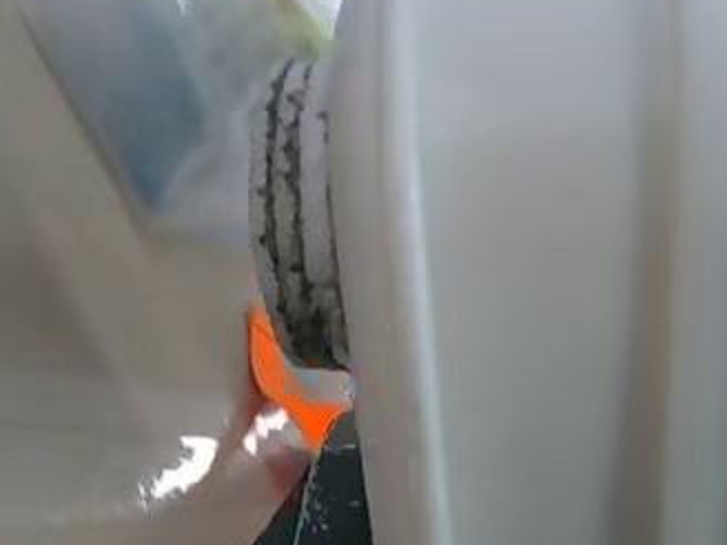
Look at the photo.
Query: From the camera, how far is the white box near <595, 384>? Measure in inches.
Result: 2.2 inches
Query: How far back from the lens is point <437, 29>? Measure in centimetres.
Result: 6.0 centimetres
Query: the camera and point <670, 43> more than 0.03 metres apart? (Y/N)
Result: Y
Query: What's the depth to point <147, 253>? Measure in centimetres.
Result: 47.6 centimetres
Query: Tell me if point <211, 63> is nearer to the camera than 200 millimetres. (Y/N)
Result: N
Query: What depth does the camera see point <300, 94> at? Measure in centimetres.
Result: 6.9 centimetres
